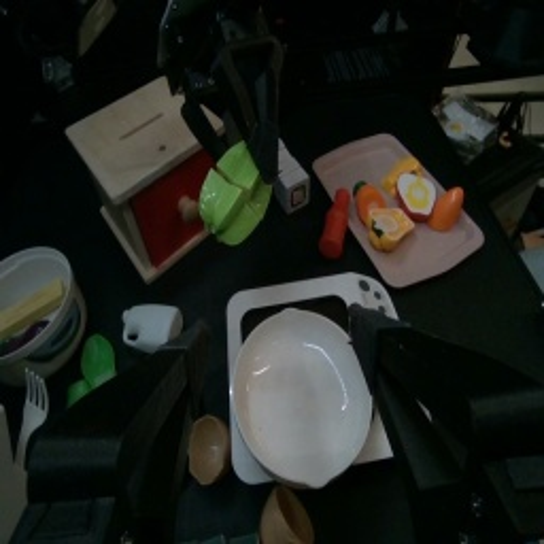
Compare point 215,264 with point 302,319: which one is closer to the camera?
Answer: Point 302,319.
Point 434,241: less than 20 centimeters from camera? True or false?
Answer: False.
Give me the range from the camera to point 98,273.
Answer: About 50.1 centimeters.
Would you say point 341,105 is behind point 349,483, depth-wise, from the camera's view? True or false?
Answer: True.
